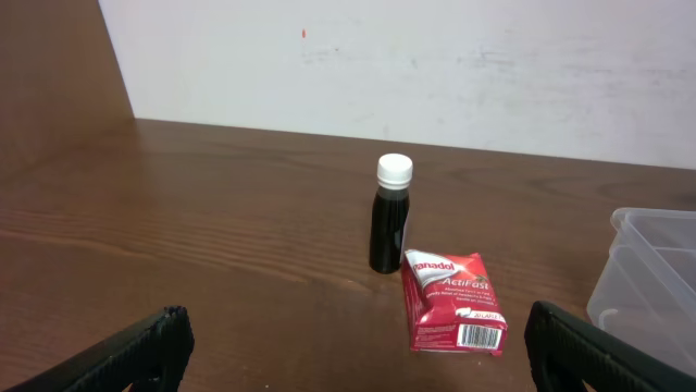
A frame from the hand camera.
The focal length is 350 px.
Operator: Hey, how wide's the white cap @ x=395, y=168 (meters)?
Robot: Roughly 0.028 m.
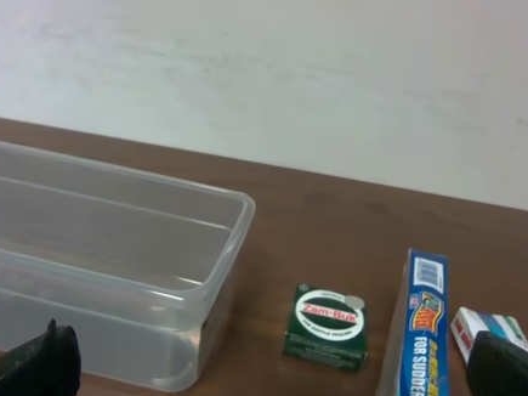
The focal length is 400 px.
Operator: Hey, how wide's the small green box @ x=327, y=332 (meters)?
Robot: Roughly 0.059 m.
